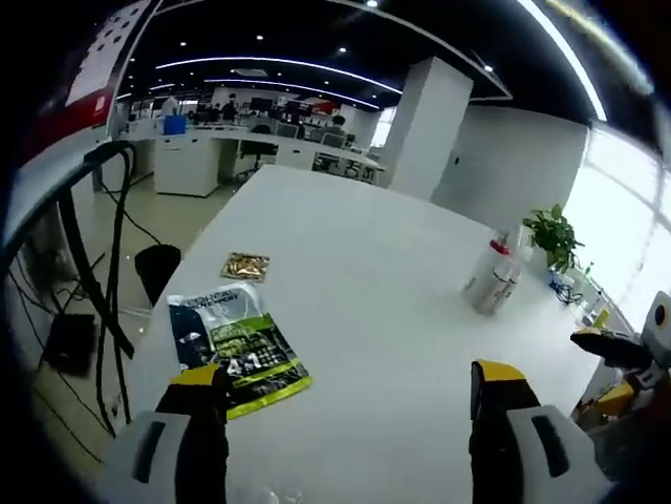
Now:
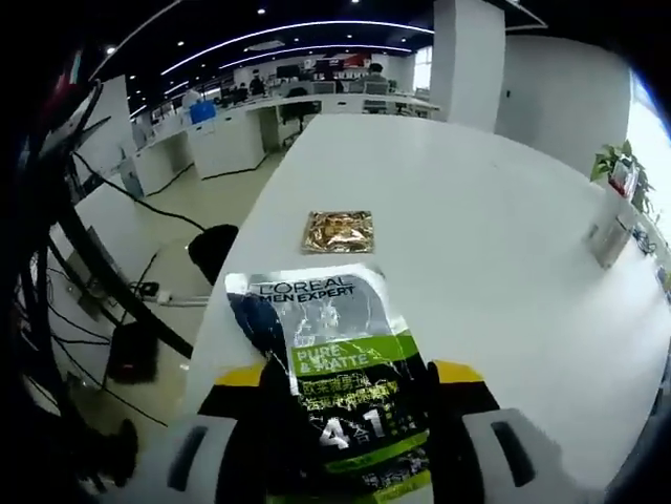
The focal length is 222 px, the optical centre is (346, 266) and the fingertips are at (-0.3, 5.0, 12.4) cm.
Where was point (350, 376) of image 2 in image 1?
[239, 339]
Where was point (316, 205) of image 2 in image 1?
[238, 246]
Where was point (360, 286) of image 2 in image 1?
[241, 294]
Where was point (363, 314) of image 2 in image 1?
[242, 309]
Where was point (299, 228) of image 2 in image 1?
[222, 261]
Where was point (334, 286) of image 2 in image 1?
[227, 295]
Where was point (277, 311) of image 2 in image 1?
[197, 312]
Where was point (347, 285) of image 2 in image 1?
[234, 294]
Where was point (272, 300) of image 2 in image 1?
[194, 307]
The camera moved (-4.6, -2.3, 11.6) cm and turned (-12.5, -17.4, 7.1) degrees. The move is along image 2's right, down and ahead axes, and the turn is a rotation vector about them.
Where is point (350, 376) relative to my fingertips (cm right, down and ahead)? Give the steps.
In image 1: (239, 339)
Lens distortion: too large to triangulate
Estimated depth ≈ 10.4 cm
Right of the camera ≈ 0.2 cm
Down from the camera ≈ 5.6 cm
Offset = (right, down, depth) - fingertips = (0.2, 5.6, 10.4) - (-0.3, 5.0, 12.4) = (0.5, 0.6, -2.0) cm
Is that point where the fingertips would close? yes
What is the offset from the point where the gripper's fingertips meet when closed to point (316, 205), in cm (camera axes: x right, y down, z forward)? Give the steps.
In image 1: (238, 246)
Lens distortion: too large to triangulate
Estimated depth ≈ 24.1 cm
Right of the camera ≈ -3.4 cm
Down from the camera ≈ -6.8 cm
Offset = (right, down, depth) - fingertips = (-3.4, -6.8, 24.1) - (-0.3, 5.0, 12.4) = (-3.1, -11.8, 11.7) cm
Is that point where the fingertips would close? no
